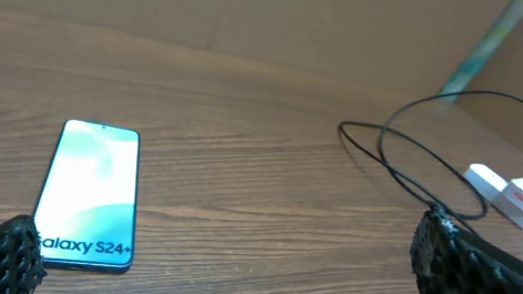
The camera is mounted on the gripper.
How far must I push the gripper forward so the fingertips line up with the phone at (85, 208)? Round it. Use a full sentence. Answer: The phone at (85, 208) lies ahead of the gripper tips, along the gripper axis, by 0.14 m.
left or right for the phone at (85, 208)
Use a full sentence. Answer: In this image, the phone at (85, 208) sits on the gripper's left.
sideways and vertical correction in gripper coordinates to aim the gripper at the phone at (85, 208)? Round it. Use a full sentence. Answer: To line the gripper up with the phone at (85, 208) in its own frame, it should move 0.10 m to the left and 0.12 m down.
